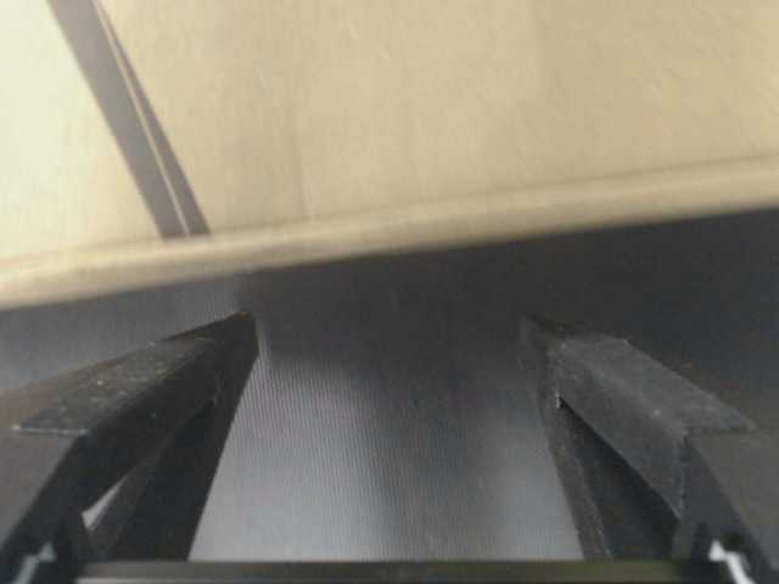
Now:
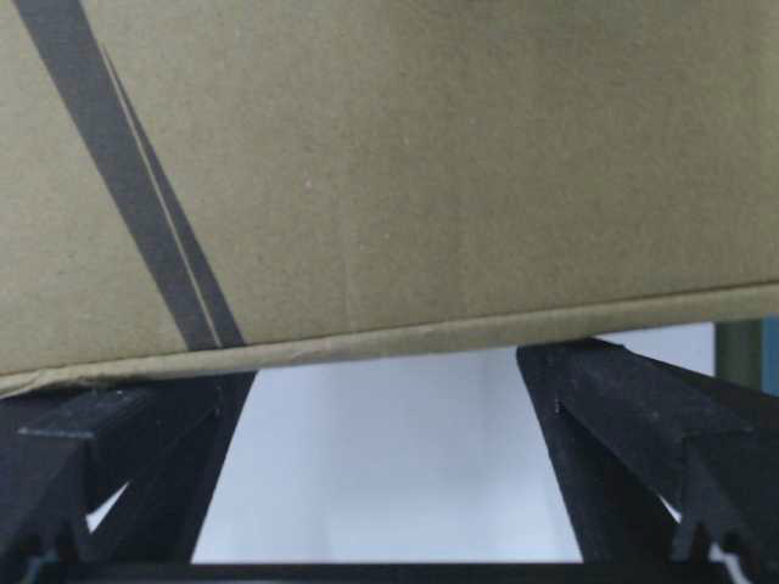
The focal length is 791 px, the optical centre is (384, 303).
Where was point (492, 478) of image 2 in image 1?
out of view
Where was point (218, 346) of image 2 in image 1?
moved
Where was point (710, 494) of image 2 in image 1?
on the gripper
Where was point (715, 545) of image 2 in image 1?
on the gripper
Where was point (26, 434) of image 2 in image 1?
on the gripper
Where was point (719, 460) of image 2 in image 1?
on the gripper
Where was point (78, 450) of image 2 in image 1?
on the gripper
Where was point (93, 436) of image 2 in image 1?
on the gripper
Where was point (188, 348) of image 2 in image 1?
moved
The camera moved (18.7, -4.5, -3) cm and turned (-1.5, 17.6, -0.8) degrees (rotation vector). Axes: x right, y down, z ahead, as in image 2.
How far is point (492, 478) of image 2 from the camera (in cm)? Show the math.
Match in image 1: out of view, so can't triangulate
Estimated depth ≈ 28.6 cm
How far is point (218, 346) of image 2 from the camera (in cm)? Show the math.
Match in image 1: it moved, so can't triangulate
Estimated depth ≈ 10.5 cm
